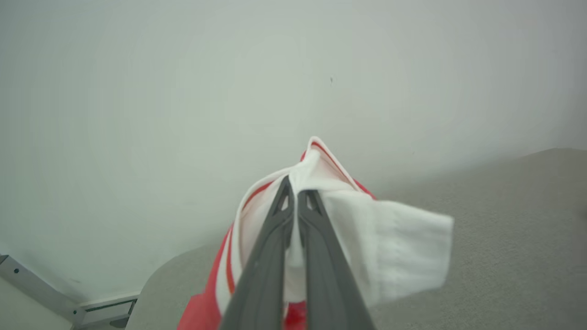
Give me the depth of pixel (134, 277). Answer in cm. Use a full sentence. In this image, the depth of pixel (134, 277) is roughly 67.7 cm.
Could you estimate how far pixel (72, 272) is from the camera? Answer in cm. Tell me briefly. The camera is separated from pixel (72, 272) by 63.3 cm.
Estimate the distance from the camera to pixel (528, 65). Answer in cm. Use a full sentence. The estimated depth of pixel (528, 65) from the camera is 51.0 cm.
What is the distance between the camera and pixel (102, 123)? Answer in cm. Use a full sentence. Seen from the camera, pixel (102, 123) lies at a depth of 45.3 cm.
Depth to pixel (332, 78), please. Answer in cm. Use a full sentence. From the look of it, pixel (332, 78) is 46.8 cm from the camera.
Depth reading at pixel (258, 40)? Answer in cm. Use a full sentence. Seen from the camera, pixel (258, 40) lies at a depth of 41.9 cm.
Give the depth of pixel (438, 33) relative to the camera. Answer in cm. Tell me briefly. Pixel (438, 33) lies at roughly 45.0 cm from the camera.
